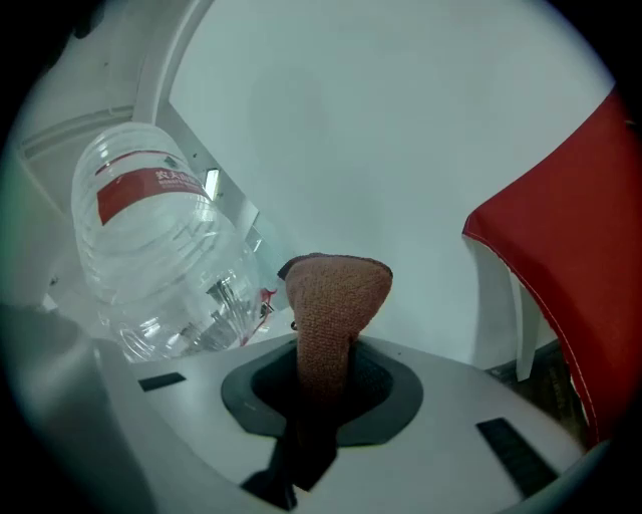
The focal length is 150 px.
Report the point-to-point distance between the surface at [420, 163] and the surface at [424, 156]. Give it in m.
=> approximately 0.015 meters
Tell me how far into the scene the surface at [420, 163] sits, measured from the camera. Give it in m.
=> approximately 0.222 meters
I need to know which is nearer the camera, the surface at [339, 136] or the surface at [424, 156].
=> the surface at [424, 156]
